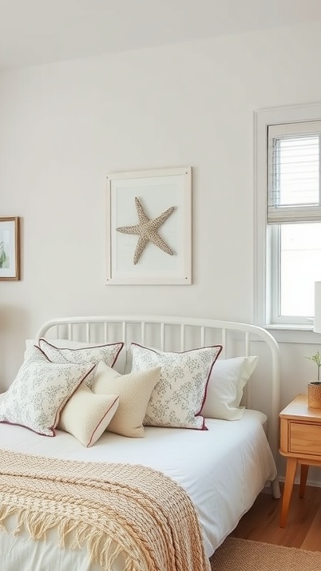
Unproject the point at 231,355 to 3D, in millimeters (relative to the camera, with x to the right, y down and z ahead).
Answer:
(429, 423, 3578)

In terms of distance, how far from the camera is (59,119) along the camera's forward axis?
4.13 metres

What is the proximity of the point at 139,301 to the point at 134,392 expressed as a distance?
3.69ft

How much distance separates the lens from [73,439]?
2.67 m

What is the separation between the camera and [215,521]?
89.5 inches

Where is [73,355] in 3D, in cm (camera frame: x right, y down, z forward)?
(-48, 39, 330)

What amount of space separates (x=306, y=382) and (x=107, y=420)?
1.34 m

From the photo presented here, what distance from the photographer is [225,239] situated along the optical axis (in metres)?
3.62

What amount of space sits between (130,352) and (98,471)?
1.34 m

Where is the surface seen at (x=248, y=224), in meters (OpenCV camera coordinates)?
(0.52, -0.35, 3.56)

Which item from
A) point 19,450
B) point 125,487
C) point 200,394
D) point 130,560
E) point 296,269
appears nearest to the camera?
point 130,560

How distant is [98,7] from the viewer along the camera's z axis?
3281 mm

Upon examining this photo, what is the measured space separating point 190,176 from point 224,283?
0.68m

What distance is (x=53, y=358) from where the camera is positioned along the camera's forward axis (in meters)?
3.31

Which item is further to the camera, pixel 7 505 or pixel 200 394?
pixel 200 394

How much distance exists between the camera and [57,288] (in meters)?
4.13

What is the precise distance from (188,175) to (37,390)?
63.9 inches

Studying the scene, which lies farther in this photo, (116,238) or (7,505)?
(116,238)

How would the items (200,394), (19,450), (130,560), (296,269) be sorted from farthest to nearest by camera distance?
(296,269) → (200,394) → (19,450) → (130,560)

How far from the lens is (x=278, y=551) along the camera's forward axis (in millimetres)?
2634

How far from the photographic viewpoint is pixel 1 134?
434 centimetres

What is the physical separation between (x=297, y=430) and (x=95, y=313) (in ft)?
5.43

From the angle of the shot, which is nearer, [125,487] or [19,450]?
[125,487]
